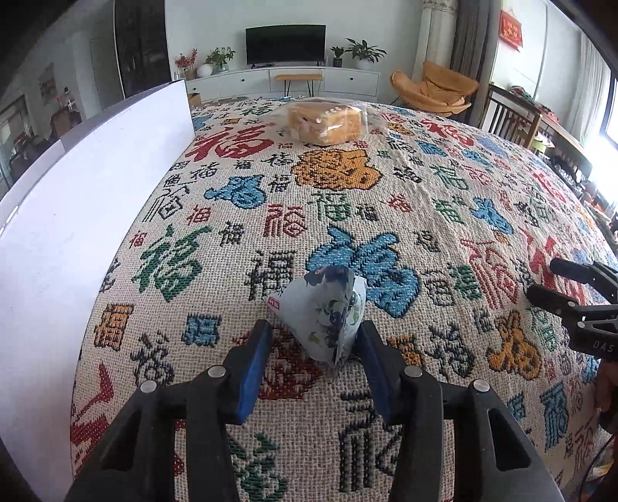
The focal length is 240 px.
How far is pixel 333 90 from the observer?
2.040 meters

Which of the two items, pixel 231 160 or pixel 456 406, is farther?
pixel 231 160

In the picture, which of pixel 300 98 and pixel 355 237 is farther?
pixel 300 98

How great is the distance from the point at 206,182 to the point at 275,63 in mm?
2760

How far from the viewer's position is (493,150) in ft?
1.132

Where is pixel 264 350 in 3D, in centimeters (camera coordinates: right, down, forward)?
(-2.1, 3.7, 9.9)

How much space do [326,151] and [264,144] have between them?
7.9 cm

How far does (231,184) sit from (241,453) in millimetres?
212

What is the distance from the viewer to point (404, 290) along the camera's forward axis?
0.142 metres

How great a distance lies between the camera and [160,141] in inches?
7.92

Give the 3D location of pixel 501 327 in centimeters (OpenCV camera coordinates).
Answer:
(13.2, 4.3, 12.4)

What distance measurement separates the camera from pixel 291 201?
0.634 feet

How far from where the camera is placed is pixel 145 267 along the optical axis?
14.7 centimetres

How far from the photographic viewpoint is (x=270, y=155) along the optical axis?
0.245 metres

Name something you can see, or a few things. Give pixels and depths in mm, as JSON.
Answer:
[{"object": "patterned tablecloth", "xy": [443, 201], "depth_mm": 207}]

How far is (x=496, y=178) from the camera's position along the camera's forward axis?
0.850 feet

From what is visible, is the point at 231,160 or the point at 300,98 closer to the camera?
the point at 231,160

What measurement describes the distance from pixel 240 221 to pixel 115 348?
13.3 centimetres
